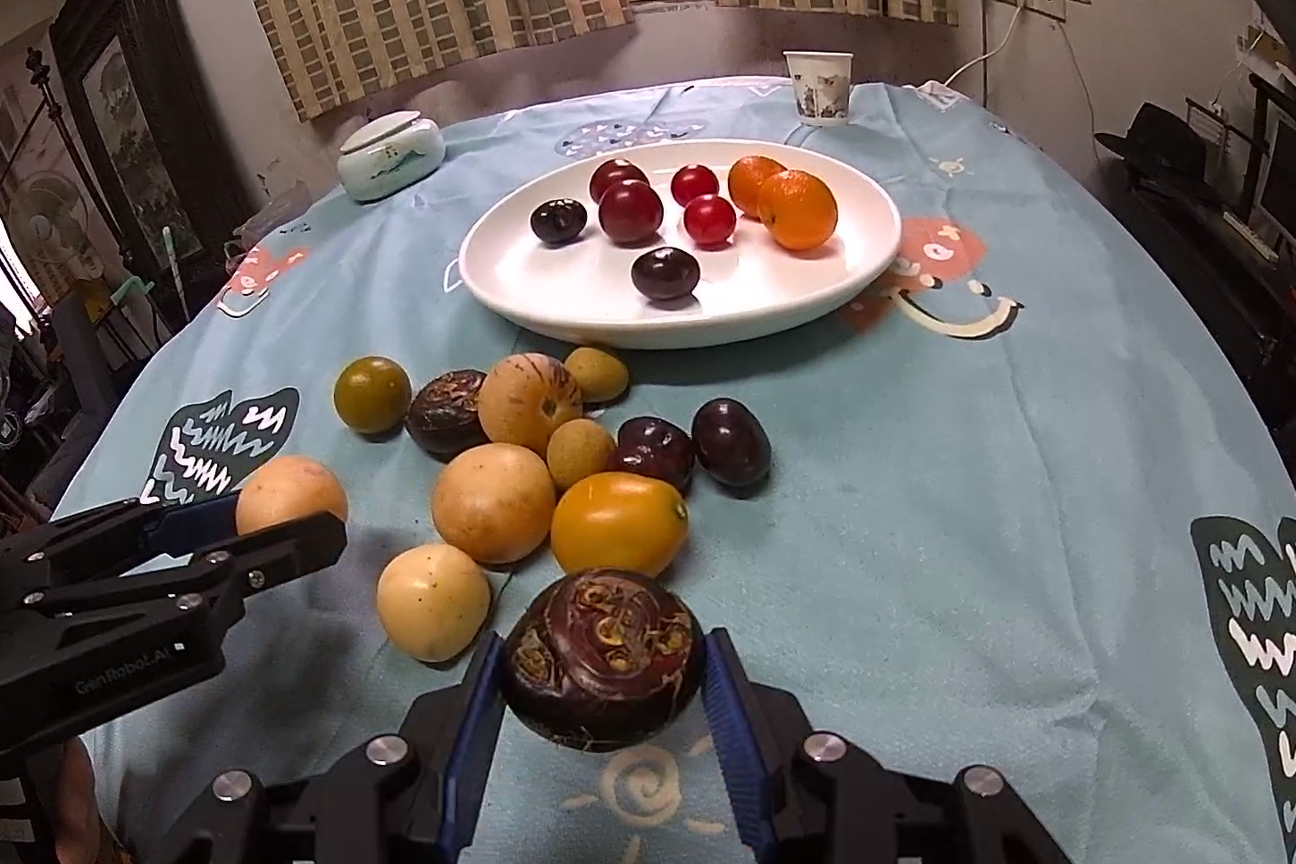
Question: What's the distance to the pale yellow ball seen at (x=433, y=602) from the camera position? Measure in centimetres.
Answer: roughly 16.2 centimetres

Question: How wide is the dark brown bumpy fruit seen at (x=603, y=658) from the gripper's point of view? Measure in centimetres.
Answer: roughly 3.8 centimetres

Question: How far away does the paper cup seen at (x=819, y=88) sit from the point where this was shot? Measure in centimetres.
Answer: roughly 39.6 centimetres

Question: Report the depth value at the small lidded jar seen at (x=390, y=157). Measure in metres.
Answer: roughly 0.500 metres

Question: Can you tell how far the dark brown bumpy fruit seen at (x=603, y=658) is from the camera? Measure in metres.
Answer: roughly 0.106 metres

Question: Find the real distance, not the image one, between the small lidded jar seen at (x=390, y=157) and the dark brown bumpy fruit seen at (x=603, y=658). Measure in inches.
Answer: roughly 24.9 inches

